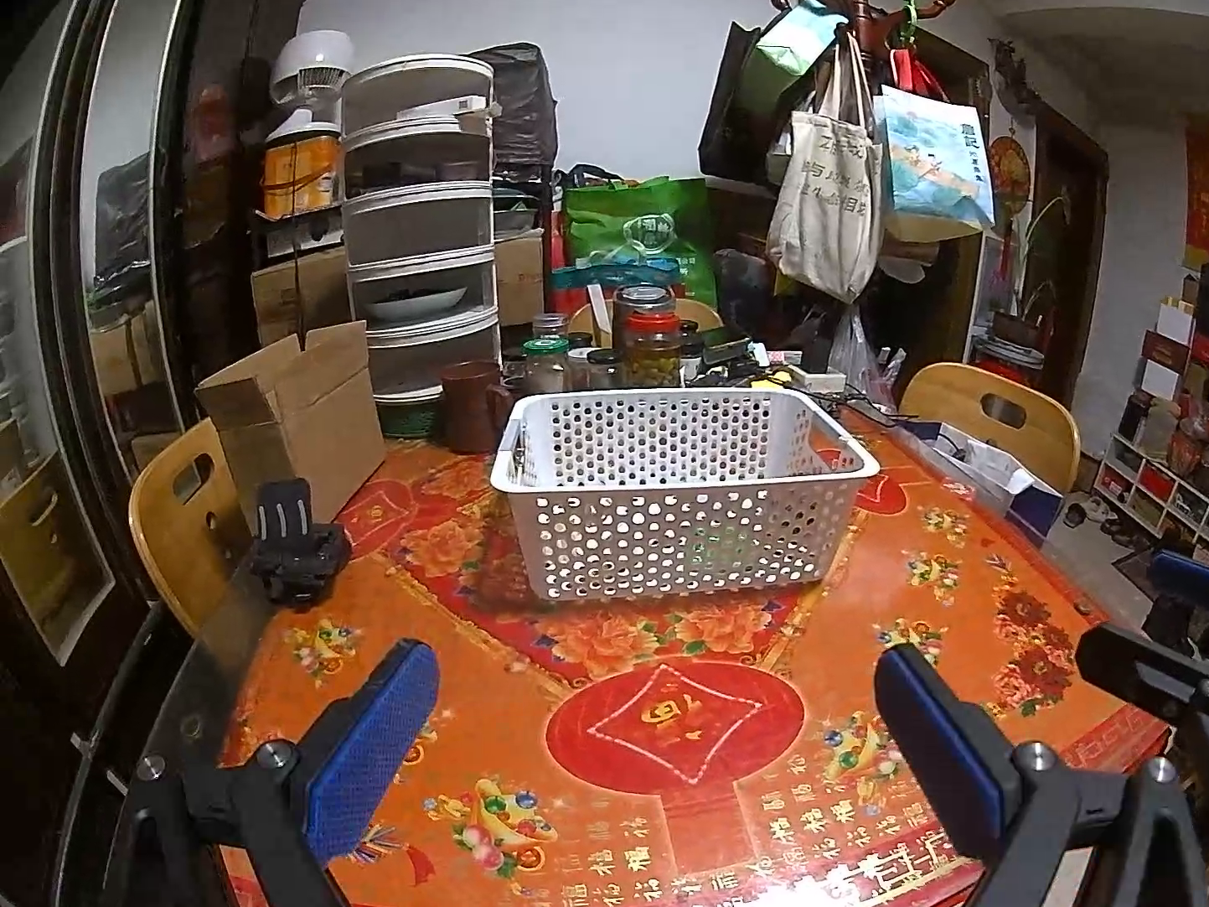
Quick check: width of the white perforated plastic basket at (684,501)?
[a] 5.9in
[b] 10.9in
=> b
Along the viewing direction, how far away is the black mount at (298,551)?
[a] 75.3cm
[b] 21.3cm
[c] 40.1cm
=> c
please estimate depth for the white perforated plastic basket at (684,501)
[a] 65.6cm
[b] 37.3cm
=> b
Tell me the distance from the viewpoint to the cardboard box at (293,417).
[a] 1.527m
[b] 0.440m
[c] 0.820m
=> b
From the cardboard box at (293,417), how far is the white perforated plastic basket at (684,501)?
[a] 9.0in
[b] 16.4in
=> b
